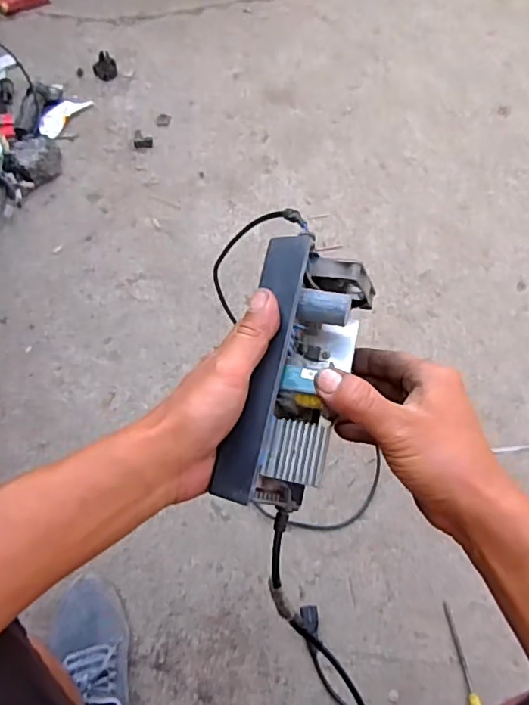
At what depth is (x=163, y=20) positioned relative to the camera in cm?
136.0

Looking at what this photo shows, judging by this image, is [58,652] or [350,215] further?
[350,215]

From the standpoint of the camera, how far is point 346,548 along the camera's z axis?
2.643 feet

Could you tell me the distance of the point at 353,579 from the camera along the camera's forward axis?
78.7 centimetres

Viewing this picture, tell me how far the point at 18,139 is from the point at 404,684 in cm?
117.8

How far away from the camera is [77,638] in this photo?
71.1 centimetres

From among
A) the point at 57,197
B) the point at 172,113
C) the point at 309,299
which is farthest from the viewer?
the point at 172,113

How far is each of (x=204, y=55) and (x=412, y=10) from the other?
51.8 cm

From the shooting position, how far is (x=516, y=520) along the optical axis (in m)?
0.31

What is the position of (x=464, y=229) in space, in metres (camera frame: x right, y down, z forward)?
(0.389, -0.239, 1.078)

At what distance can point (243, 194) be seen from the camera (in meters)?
1.12

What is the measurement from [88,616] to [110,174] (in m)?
0.84

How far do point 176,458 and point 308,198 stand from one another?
88.7 cm

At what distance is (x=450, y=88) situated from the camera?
4.141ft

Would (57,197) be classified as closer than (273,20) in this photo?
Yes

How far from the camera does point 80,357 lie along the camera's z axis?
93.9 centimetres

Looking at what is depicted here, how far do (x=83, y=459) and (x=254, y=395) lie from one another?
11.3 centimetres

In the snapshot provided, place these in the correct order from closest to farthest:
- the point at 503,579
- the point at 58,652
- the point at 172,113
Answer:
the point at 503,579, the point at 58,652, the point at 172,113

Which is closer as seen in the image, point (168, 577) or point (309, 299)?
point (309, 299)

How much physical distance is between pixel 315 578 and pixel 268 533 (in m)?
0.09

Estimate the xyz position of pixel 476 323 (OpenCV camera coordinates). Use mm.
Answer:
(383, -52, 996)

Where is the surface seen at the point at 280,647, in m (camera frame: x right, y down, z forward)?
(0.022, 0.406, 0.743)

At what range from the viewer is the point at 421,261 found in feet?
3.49
